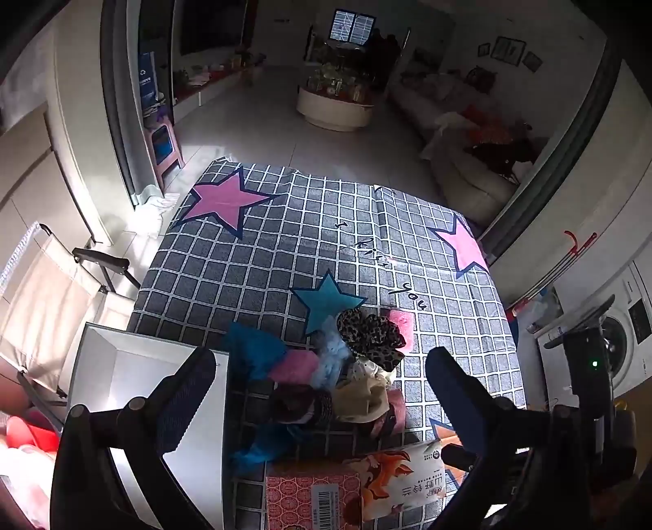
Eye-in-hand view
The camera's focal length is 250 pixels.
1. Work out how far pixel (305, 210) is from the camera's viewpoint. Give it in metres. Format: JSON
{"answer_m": 0.53}
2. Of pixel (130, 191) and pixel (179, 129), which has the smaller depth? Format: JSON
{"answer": "pixel (130, 191)"}
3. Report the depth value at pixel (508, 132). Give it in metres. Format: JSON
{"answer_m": 1.30}
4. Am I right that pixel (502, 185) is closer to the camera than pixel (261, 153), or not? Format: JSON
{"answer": true}
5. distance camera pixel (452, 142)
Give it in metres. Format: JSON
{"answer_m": 1.53}
